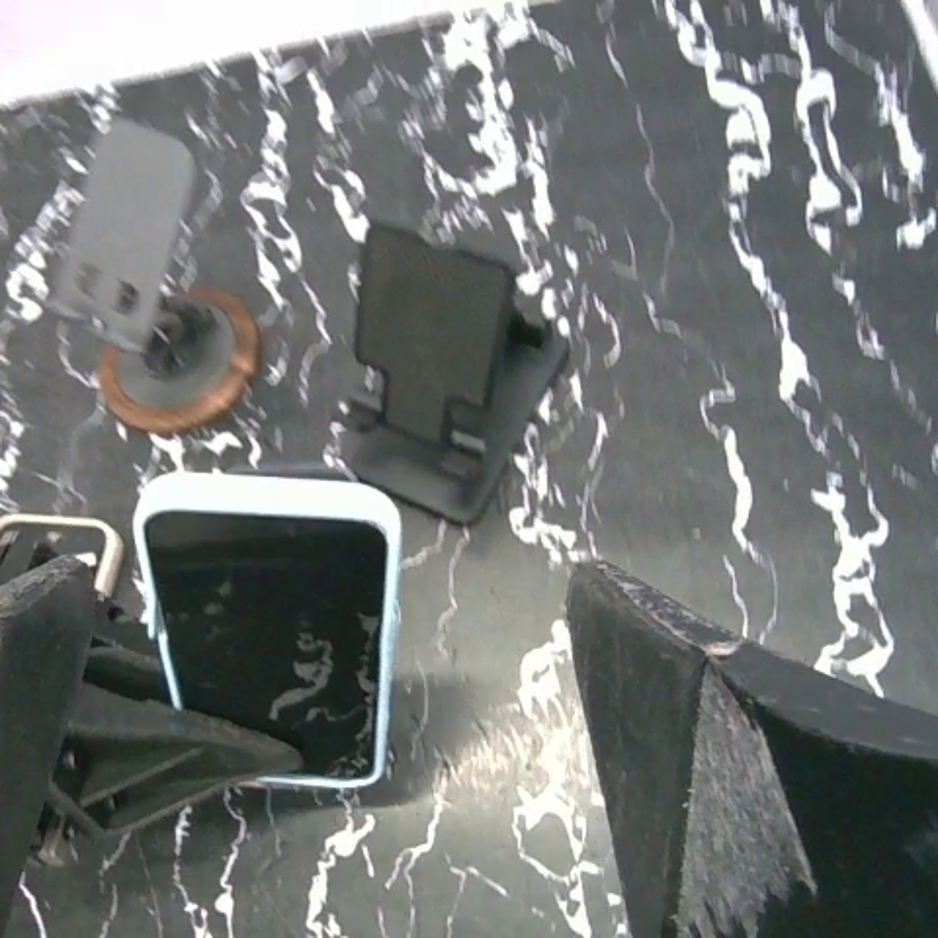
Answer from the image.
In camera coordinates, the phone at (268,548) has a depth of 23.9 cm.
In camera coordinates, the black angled stand at (464,360) has a depth of 34.7 cm.
Compared with the jaws, the black angled stand at (464,360) is off to the right.
Horizontally, the phone at (268,548) is offset from the gripper to the left.
